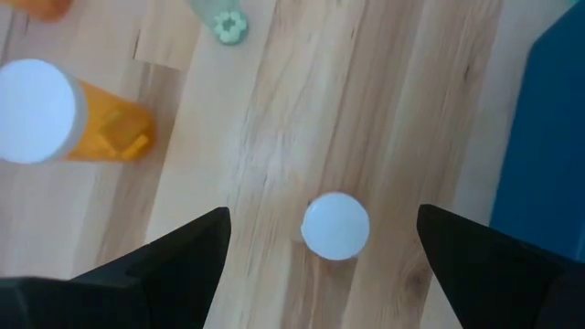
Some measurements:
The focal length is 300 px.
Does the small white cap measure less than 10 mm from side to side?
=> Nope
distance camera the larger orange bottle
=> Approx. 118 mm
please estimate depth for the small white cap
=> Approx. 110 mm
